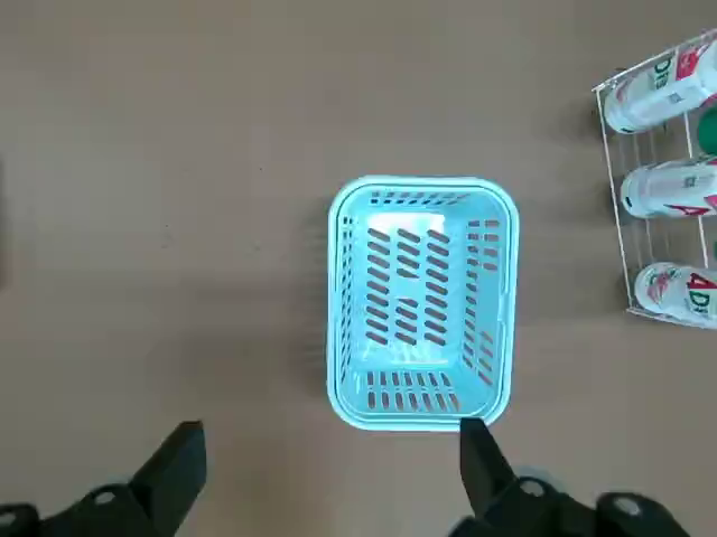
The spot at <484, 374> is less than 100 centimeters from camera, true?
yes
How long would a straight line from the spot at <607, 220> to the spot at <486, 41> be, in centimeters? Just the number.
29.9
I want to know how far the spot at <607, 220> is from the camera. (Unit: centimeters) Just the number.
60.5
